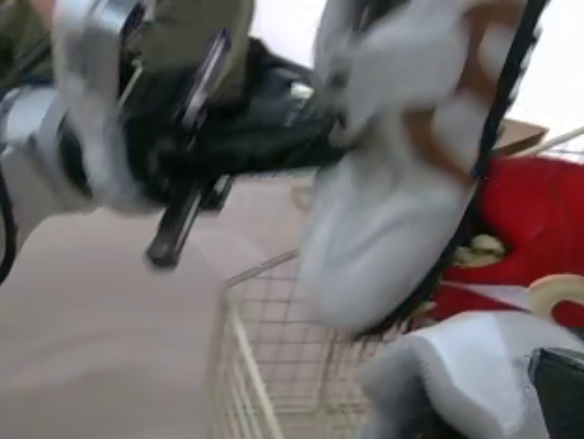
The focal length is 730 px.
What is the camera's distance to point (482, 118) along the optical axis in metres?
0.250

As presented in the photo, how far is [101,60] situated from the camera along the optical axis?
0.260 m

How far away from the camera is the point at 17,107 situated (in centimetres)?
32.0

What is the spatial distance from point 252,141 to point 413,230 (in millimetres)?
73

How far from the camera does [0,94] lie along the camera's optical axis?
0.324m

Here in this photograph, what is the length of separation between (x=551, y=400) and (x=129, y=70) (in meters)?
0.212

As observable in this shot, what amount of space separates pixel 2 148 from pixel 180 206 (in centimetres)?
8.3

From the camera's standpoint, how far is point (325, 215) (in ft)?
0.921

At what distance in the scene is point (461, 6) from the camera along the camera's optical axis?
23.0 centimetres

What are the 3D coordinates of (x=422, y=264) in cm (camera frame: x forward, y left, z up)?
(26.3, -4.5, -1.6)

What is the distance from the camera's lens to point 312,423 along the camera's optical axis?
16.96 inches

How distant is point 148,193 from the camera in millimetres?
311

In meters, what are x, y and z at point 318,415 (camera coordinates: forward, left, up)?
(0.436, -0.015, -0.119)

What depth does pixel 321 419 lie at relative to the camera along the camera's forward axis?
43.5cm

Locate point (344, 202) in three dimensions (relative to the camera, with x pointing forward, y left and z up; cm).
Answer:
(27.2, -1.8, 0.6)
